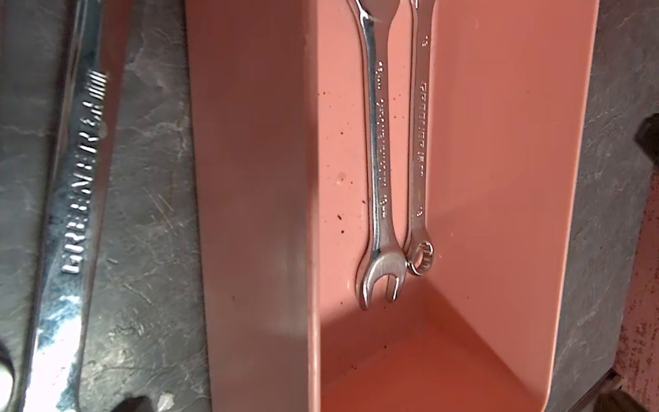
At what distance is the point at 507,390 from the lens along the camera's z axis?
0.799 feet

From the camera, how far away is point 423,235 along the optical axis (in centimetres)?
27.4

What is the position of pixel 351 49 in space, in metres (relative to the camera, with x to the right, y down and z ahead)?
(0.011, -0.071, 0.212)

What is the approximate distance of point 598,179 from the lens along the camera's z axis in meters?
0.462

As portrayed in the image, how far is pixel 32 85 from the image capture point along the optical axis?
5.56 inches

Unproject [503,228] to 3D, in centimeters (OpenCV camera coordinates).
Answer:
(9.5, 1.1, 23.9)

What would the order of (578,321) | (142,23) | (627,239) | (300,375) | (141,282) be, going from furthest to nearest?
(627,239), (578,321), (141,282), (142,23), (300,375)

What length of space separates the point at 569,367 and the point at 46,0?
58.4 centimetres

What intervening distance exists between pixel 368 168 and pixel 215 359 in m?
0.110

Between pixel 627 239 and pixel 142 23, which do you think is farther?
pixel 627 239

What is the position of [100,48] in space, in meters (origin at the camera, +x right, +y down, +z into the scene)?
(-0.071, -0.046, 0.145)

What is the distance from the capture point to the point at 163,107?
6.54 inches

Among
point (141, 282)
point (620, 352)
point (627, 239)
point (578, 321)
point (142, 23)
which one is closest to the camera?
point (142, 23)

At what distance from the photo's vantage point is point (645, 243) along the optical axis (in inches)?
25.91

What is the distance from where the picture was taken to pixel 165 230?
0.179 m

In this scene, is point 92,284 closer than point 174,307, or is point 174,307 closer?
point 92,284

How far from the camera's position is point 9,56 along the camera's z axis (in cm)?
13.6

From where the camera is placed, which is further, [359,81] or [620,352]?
[620,352]

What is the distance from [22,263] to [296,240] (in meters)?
0.093

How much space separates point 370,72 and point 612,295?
21.35 inches

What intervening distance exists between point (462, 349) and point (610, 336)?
18.78 inches

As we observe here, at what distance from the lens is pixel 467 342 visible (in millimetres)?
265

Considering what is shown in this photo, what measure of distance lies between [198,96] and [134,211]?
0.045 meters
